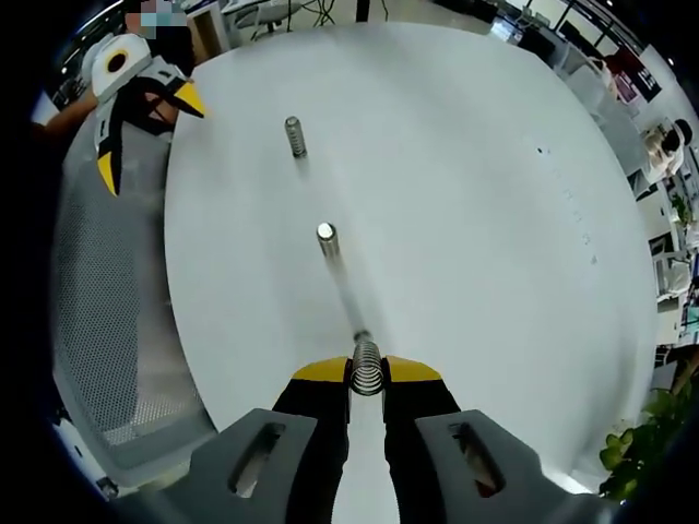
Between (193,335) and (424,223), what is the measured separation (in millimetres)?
274

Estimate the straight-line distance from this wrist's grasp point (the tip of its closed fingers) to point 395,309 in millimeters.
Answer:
91

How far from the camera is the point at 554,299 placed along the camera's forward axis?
0.728 feet

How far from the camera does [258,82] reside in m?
0.275

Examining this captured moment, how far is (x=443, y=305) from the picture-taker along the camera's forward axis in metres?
0.214

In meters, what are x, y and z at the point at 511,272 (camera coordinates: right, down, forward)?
(0.176, 0.016, 0.226)

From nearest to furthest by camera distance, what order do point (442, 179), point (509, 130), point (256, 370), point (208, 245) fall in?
point (256, 370) < point (208, 245) < point (442, 179) < point (509, 130)

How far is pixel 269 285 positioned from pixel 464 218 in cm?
21.6

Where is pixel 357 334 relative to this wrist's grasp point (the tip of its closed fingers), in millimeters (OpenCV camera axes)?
(-5, 8, 78)

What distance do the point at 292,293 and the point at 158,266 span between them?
0.184 meters

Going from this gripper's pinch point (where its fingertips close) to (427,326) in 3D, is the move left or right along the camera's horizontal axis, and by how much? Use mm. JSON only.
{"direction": "right", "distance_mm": 62}

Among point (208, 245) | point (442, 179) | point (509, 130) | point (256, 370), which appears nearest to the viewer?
point (256, 370)

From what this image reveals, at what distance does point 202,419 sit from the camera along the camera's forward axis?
17.2cm

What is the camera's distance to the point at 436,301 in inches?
8.43

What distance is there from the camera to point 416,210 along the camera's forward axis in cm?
23.4

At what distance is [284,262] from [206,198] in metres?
0.132

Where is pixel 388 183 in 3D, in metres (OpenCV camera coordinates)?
(0.032, -0.080, 0.239)

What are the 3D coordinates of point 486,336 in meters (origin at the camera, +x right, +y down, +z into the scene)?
(0.135, 0.083, 0.208)

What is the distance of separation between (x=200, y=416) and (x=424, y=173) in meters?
0.387

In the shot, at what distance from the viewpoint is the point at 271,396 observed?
0.185 metres

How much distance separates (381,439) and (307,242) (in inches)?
8.42

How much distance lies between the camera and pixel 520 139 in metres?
0.279

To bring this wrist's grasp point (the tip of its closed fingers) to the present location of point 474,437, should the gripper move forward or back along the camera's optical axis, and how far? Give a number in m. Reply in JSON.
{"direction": "back", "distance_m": 0.082}

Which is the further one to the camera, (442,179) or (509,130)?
(509,130)

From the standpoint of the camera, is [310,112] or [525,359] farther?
[310,112]

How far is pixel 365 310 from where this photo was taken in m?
0.209

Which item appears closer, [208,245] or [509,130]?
[208,245]
